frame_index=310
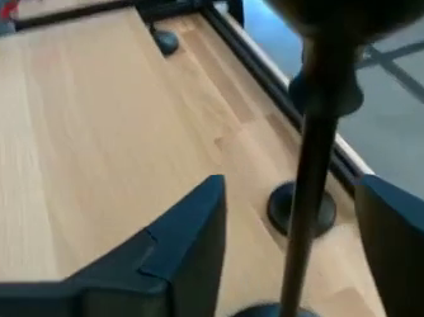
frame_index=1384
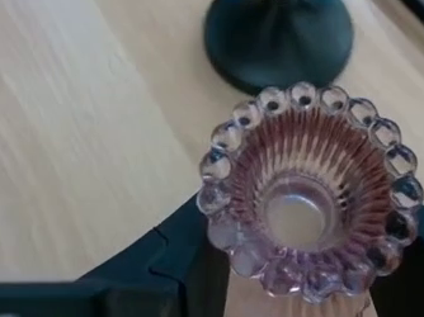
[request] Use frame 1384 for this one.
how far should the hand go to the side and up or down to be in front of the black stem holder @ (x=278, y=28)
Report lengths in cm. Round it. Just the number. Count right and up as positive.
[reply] (0, 3)
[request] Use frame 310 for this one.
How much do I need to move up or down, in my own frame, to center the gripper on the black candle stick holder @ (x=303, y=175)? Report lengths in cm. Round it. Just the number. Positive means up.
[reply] 2
